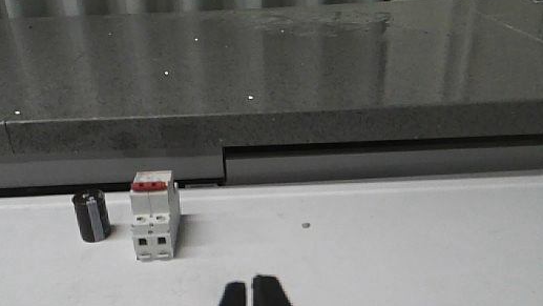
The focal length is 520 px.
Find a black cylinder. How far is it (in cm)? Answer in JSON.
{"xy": [88, 201], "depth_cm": 49.5}
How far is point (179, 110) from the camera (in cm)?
55.7
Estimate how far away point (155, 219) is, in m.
0.469
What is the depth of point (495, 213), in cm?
52.9
